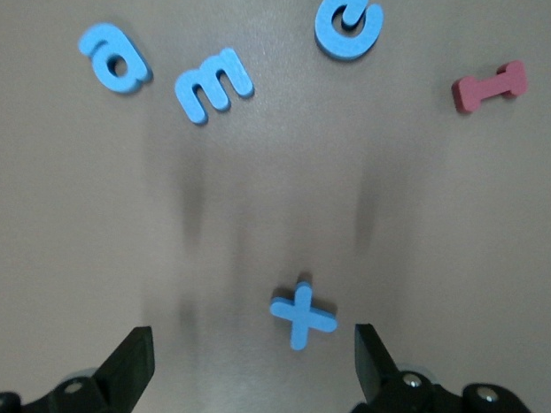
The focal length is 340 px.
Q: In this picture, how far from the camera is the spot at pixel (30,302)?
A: Looking through the camera, the spot at pixel (30,302) is about 0.197 meters away.
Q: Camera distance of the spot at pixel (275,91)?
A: From the look of it, the spot at pixel (275,91) is 0.175 meters from the camera.
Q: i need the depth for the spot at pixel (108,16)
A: Measured from the camera, the spot at pixel (108,16) is 0.171 meters away.
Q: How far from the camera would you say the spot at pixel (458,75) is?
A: From where the picture was taken, the spot at pixel (458,75) is about 0.171 meters away.
